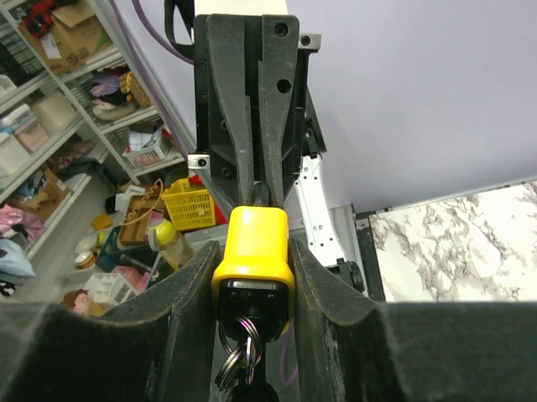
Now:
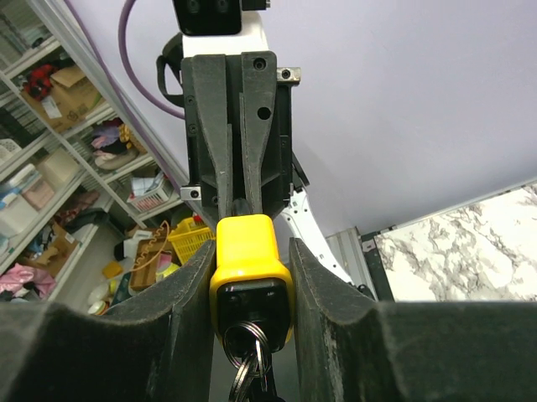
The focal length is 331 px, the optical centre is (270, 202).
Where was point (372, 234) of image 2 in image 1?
[367, 213]
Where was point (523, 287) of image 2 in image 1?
[508, 279]
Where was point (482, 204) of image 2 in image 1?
[480, 196]
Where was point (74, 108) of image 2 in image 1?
[74, 50]
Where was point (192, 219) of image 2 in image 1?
[187, 180]
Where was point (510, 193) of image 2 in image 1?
[509, 188]
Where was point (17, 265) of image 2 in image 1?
[6, 206]
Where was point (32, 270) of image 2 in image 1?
[21, 212]
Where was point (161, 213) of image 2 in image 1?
[156, 170]
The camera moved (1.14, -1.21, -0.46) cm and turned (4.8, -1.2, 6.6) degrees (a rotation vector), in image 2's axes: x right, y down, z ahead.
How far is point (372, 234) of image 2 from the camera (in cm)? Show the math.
Same point in image 1: (367, 213)
Lens distortion: small
Without the rotation = (367, 213) rotated by (-4.8, 1.2, -6.6) degrees = (377, 229)
Disparity in x = 377 − 372 = 5 px, too small to triangulate
Depth ≈ 82.6 cm
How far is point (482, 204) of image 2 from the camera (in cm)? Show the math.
Same point in image 1: (480, 196)
Lens distortion: small
Without the rotation = (480, 196) rotated by (-4.8, 1.2, -6.6) degrees = (489, 199)
Disparity in x = 489 − 482 = 7 px, too small to triangulate
Depth ≈ 72.1 cm
